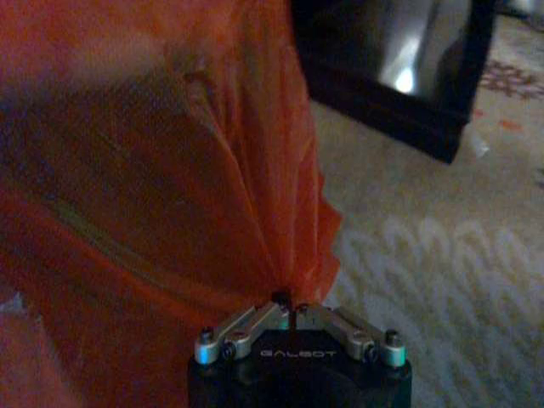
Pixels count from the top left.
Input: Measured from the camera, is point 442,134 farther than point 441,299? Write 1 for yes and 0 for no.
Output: 1
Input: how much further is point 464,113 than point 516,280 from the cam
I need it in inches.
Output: about 4.3 in
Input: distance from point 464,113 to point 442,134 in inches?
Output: about 1.7 in
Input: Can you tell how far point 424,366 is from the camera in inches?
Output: about 12.7 in
